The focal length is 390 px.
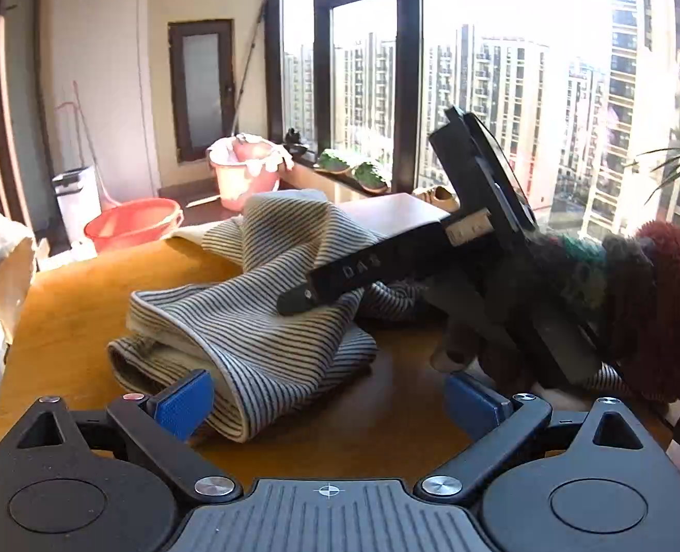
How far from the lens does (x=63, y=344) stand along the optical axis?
0.999 feet

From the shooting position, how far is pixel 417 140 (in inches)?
56.26

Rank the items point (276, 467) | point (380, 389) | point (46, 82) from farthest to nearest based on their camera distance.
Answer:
point (46, 82)
point (380, 389)
point (276, 467)

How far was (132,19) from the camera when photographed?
5.609 ft

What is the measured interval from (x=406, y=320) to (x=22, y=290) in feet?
1.552

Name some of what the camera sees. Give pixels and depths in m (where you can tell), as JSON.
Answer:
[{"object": "table", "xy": [68, 301], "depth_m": 0.369}, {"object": "red basin", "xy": [133, 221]}, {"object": "cloth", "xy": [264, 331]}]

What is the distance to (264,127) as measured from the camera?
8.262 ft

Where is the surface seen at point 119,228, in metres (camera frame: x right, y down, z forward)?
(-0.804, -0.178, 1.246)

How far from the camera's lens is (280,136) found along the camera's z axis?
248.1 centimetres

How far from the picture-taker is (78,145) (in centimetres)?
184.0

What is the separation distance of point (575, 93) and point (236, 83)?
210.2 cm

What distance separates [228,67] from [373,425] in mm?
2563

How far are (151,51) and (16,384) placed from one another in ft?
7.797

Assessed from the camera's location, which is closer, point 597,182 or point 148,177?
point 597,182

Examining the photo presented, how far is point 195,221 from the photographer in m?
1.942

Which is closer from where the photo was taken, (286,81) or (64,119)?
(64,119)

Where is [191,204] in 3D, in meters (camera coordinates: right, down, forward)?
(-0.895, -0.439, 2.202)

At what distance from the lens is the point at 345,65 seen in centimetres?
170.3
